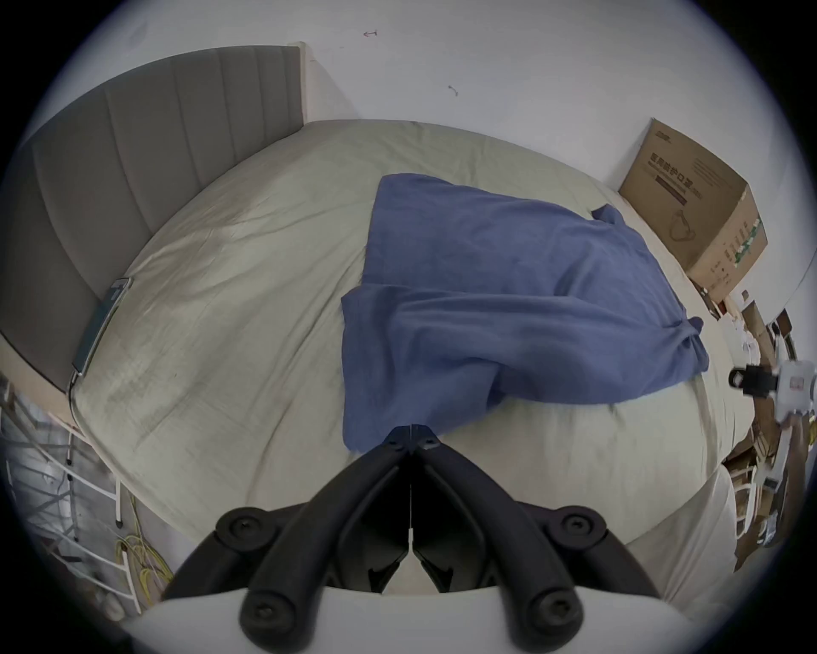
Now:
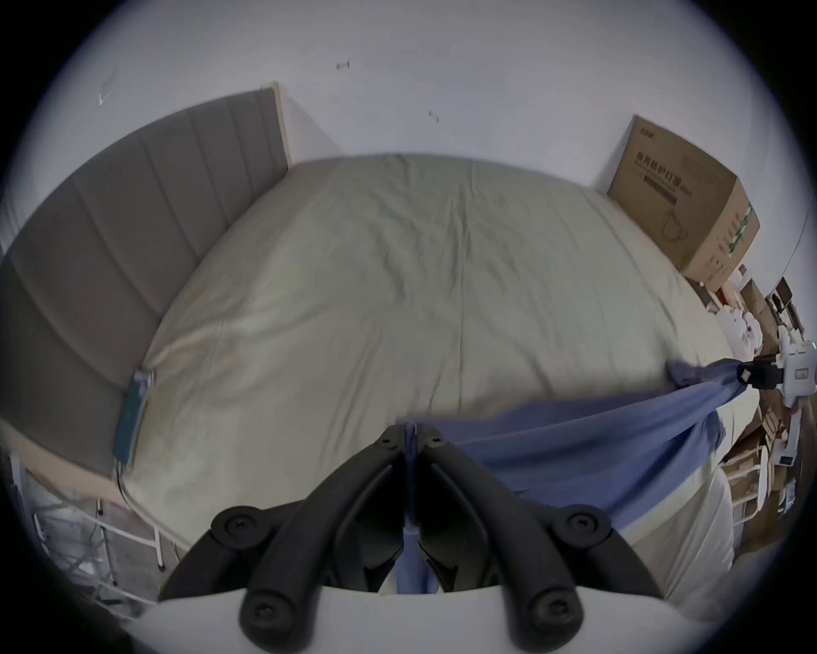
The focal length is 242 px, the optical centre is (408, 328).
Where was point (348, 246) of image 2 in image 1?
[352, 176]
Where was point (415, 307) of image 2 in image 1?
[414, 224]
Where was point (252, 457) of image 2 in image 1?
[203, 351]
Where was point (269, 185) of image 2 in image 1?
[282, 135]
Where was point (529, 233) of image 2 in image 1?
[538, 194]
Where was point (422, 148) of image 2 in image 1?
[439, 119]
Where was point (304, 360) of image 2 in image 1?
[285, 257]
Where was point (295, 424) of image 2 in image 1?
[259, 316]
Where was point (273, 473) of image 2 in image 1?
[220, 370]
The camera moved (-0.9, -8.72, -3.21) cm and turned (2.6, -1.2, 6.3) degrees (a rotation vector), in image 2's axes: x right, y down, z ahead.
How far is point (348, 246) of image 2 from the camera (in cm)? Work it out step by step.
Match in image 1: (352, 176)
Lens distortion: too large to triangulate
Depth by eye ≈ 39.6 cm
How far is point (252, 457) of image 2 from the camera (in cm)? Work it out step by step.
Match in image 1: (203, 351)
Lens distortion: too large to triangulate
Depth by eye ≈ 19.5 cm
